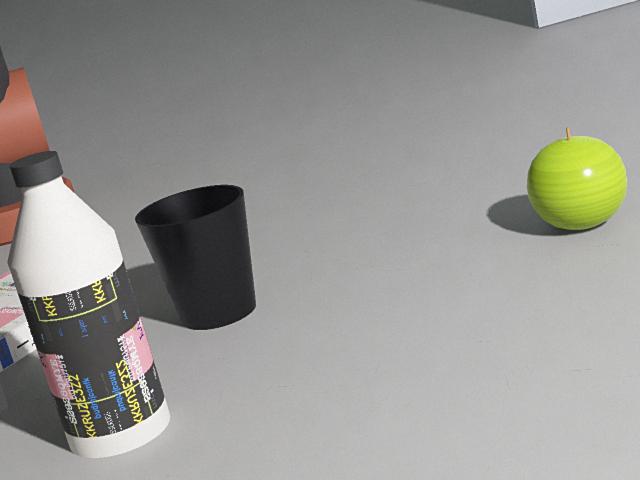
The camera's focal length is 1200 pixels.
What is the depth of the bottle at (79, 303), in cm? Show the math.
True size ≈ 19.7 cm
Edges: (30, 155), (128, 450)
Apparent size = √((128 - 30)² + (450 - 155)²) = 311 px
Distance = focal length × true size / apparent size = 1200 × 19.7 / 311 = 76.0 cm
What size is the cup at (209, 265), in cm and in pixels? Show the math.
True size ≈ 11.7 cm
Edges: (184, 191), (229, 324)
Apparent size = √((229 - 184)² + (324 - 191)²) = 140 px
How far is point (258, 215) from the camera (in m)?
1.172
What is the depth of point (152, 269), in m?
1.093
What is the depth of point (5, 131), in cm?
125.7
